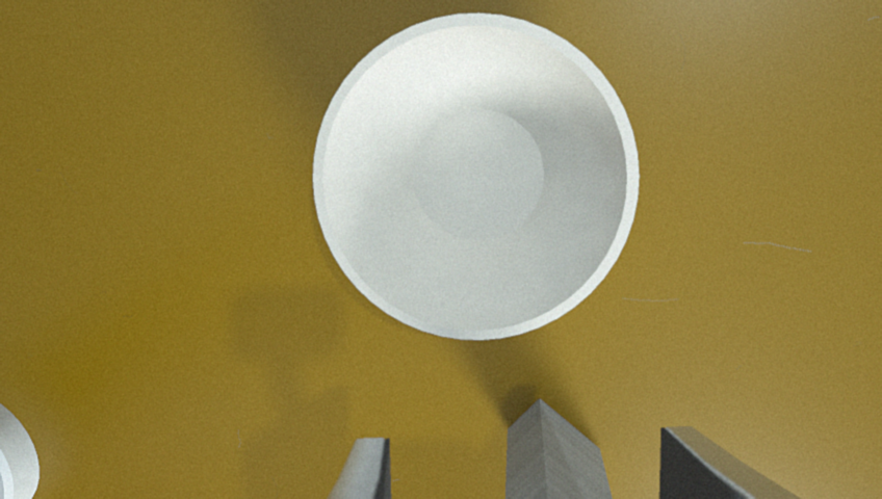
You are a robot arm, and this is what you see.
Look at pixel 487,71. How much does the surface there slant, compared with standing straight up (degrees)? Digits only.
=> 36
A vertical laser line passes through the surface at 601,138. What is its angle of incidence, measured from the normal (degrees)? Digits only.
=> 61
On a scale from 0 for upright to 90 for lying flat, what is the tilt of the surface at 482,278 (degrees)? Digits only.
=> 37
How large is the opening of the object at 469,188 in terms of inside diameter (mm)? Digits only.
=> 116
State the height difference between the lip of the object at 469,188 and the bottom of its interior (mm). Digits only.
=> 42
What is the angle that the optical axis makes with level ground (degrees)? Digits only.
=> 74
